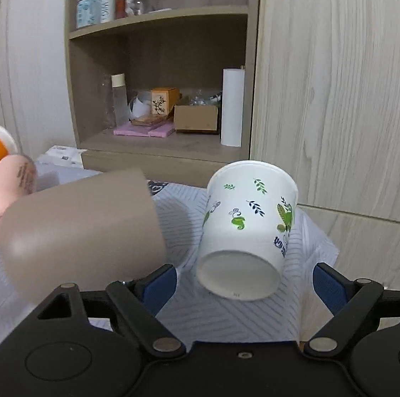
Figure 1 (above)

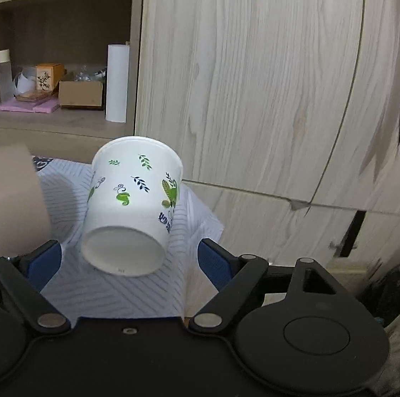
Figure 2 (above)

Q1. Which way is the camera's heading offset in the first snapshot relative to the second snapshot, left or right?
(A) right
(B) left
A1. (B)

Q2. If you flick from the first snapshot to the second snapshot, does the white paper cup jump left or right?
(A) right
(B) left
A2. (B)

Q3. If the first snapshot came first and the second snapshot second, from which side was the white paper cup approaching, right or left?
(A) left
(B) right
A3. (B)

